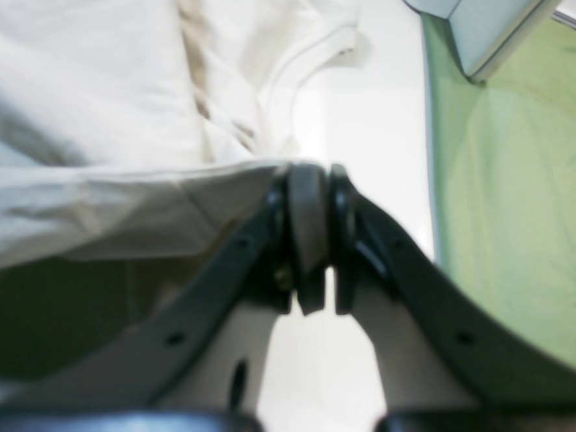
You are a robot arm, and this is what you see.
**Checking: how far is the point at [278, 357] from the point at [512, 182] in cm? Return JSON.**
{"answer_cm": 25.9}

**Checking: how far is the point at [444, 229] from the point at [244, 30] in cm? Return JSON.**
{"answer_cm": 20.5}

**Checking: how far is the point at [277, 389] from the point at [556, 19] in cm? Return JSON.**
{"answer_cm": 65.7}

